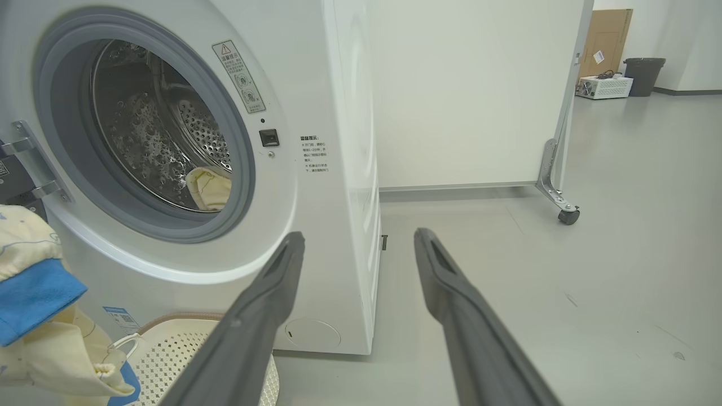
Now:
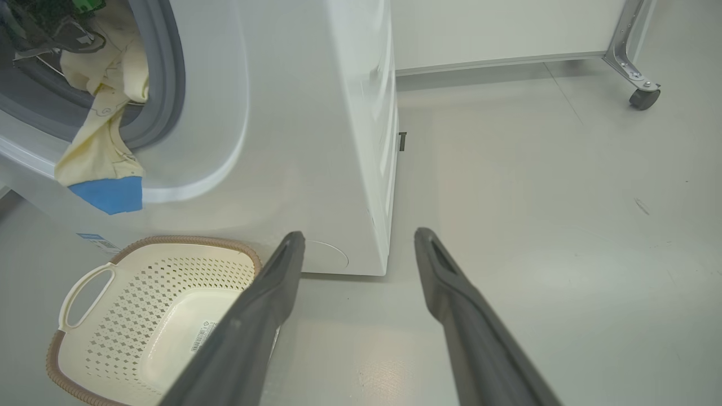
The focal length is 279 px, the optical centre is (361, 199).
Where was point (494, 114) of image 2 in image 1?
[457, 224]
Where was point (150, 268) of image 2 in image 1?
[165, 342]
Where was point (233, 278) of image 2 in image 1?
hidden
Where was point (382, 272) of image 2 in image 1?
[368, 351]
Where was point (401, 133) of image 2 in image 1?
[384, 235]
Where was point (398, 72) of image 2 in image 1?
[381, 189]
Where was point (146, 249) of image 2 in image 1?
[169, 323]
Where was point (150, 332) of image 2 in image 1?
[151, 405]
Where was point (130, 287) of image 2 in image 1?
[146, 358]
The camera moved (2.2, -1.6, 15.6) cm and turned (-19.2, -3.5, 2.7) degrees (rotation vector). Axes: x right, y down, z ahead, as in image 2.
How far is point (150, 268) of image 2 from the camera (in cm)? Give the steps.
In image 1: (165, 342)
Lens distortion: too large to triangulate
Depth: about 47.9 cm
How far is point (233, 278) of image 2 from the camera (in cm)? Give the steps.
In image 1: hidden, so can't triangulate
Depth: about 49.3 cm
